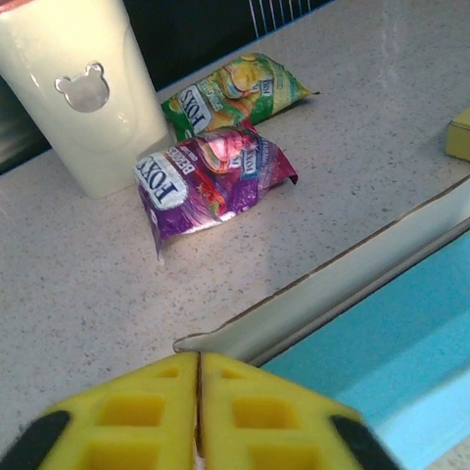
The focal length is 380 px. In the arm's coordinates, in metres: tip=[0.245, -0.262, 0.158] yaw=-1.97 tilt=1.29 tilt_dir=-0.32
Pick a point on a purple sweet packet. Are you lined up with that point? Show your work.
Purple sweet packet: pixel (198, 183)
Going straight down, the gripper lands at: (199, 374)
Error right in the image ≈ -0.034 m
Error up in the image ≈ 0.231 m
Image right, in the arm's axes = (cos(yaw), sin(yaw)) = (cos(-1.97), sin(-1.97)) = (-0.389, -0.921)
Image up, in the arm's axes = (-sin(yaw), cos(yaw)) = (0.921, -0.389)
Move = error right · image right + error up · image up = -0.034 · (-0.389, -0.921) + 0.231 · (0.921, -0.389) = (0.226, -0.059) m
Target = tip + move = (0.245, -0.262) + (0.226, -0.059) = (0.471, -0.321) m
Distance to move = √(0.226² + (-0.059)²) = 0.234 m
Lined up (within 0.02 m)? 0.234 ≥ 0.02, so no
